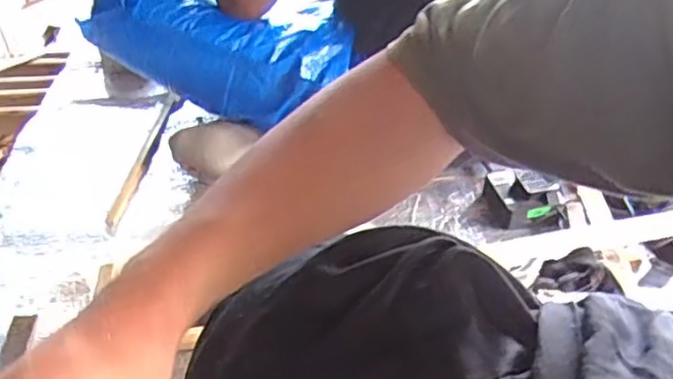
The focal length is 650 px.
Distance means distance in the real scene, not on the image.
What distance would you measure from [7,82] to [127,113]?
0.888 ft

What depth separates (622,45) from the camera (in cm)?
30.0

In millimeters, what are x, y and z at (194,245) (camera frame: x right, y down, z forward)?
(-72, 28, 318)

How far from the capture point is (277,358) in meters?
0.377

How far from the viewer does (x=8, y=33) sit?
7.072 feet

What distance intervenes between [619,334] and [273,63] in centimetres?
53.3

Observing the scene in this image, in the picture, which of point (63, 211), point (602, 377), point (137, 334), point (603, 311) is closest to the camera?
point (137, 334)

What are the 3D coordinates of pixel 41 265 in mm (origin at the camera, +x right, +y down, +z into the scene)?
(-350, 90, 734)

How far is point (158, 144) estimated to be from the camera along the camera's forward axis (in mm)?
936

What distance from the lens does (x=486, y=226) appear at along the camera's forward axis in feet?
2.695

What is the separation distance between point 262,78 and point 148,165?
0.227 meters

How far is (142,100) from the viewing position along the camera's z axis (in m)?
1.093

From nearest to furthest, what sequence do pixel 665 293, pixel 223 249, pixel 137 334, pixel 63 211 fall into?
1. pixel 137 334
2. pixel 223 249
3. pixel 665 293
4. pixel 63 211

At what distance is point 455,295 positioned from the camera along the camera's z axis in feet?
1.337

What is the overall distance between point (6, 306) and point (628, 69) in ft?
2.125

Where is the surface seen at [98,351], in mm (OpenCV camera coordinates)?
(-107, 73, 279)

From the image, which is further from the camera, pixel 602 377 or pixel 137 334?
pixel 602 377

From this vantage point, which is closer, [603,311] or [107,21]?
[603,311]

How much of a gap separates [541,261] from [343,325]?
38.7 cm

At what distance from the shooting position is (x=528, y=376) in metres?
0.371

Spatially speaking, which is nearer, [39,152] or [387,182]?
[387,182]

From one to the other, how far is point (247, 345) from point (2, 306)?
1.428ft

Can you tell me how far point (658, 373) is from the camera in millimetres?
352
